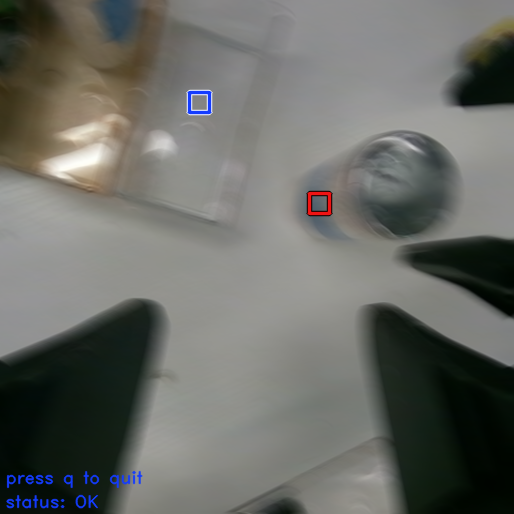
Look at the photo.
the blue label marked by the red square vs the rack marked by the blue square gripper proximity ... the blue label
